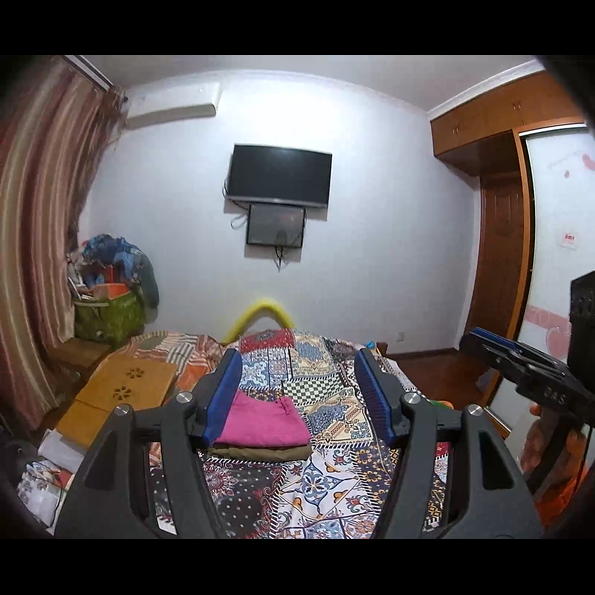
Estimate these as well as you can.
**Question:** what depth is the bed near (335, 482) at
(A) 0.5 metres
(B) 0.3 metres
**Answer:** B

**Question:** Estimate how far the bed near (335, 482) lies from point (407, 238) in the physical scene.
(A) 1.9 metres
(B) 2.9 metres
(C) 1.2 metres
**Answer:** A

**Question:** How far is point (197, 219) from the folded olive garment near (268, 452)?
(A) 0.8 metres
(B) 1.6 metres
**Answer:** B

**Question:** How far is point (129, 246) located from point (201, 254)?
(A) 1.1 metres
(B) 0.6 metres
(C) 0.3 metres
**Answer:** B

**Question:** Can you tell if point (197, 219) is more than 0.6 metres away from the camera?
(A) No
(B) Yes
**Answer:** B

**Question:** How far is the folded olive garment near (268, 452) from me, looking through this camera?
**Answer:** 0.4 metres

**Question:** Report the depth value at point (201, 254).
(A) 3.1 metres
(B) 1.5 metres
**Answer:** B

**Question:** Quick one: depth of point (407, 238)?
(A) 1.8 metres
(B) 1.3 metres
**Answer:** A

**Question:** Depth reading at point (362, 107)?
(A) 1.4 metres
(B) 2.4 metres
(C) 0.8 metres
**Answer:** A

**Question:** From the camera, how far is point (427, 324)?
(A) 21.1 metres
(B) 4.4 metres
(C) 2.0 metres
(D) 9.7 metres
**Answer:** C

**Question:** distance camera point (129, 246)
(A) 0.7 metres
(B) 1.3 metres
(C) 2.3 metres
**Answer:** B

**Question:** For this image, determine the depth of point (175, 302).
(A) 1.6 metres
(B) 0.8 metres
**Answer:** A

